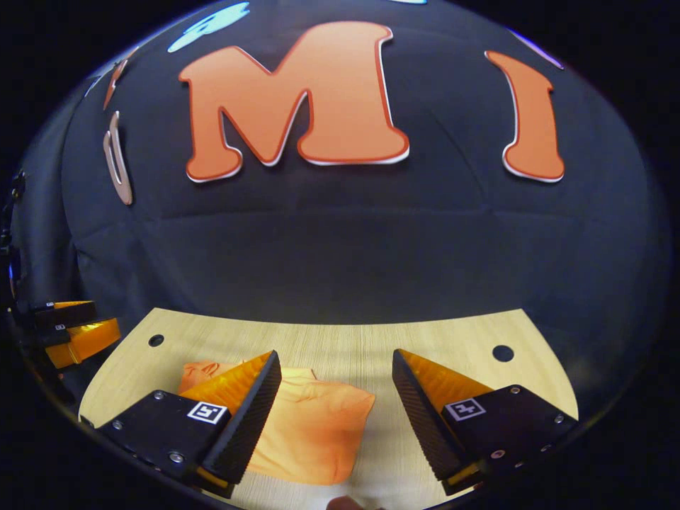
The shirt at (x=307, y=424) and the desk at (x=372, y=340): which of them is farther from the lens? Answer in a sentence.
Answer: Of the shirt at (x=307, y=424) and the desk at (x=372, y=340), the one farther from the camera is the desk.
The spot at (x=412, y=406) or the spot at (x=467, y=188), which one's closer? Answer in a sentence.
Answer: The spot at (x=467, y=188) and the spot at (x=412, y=406) differ in depth, and the closer of them is the spot at (x=412, y=406).
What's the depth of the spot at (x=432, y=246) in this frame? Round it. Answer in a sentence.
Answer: The camera is separated from the spot at (x=432, y=246) by 0.36 m.
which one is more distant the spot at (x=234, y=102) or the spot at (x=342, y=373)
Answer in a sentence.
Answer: Of the two, the spot at (x=234, y=102) and the spot at (x=342, y=373), the farther is the spot at (x=342, y=373).
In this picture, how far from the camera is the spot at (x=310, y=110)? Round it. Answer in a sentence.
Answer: The distance from the camera to the spot at (x=310, y=110) comes out to 0.25 m.
